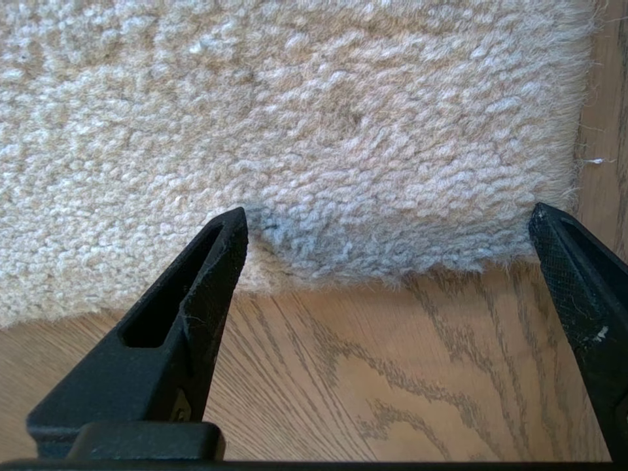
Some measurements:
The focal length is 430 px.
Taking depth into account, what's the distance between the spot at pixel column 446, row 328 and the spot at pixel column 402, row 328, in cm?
1.9 cm
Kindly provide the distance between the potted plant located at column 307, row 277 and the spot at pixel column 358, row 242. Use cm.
can't see any potted plant
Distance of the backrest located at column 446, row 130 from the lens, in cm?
backrest not visible
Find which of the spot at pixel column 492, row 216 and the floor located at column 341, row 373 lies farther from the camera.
the floor located at column 341, row 373
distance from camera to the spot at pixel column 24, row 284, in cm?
17.1 cm
